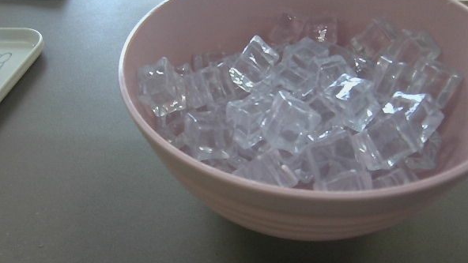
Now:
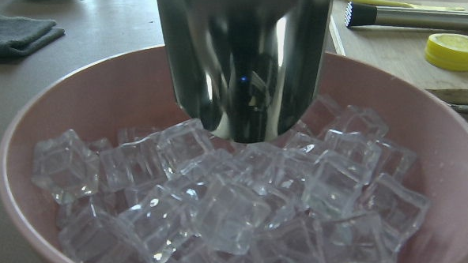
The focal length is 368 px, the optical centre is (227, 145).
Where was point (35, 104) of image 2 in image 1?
[134, 30]
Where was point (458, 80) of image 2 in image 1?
out of view
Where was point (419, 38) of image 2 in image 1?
out of view
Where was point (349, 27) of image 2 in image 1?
out of view
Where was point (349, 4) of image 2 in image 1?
out of view
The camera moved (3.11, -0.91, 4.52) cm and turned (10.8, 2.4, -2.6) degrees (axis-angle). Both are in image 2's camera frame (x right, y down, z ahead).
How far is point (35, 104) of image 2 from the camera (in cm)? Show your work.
Match in image 1: (134, 30)
Lens distortion: small
Corrected for the turn = (134, 30) rotated by (-10.8, -2.4, 2.6) degrees = (125, 98)
Disparity in x = 125 - 35 = 90 px
Pixels from centre = 125 - 227 = -102 px
Depth = (focal length * move right - pixels from centre * move ahead) / disparity = (368 * 3.11 - (-102) * 4.52) / 90 = (1144.48 - (-461.04)) / 90 = 1605.52 / 90 = 17.8 cm
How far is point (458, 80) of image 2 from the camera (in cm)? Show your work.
Match in image 1: out of view, so can't triangulate
Depth ≈ 37.6 cm
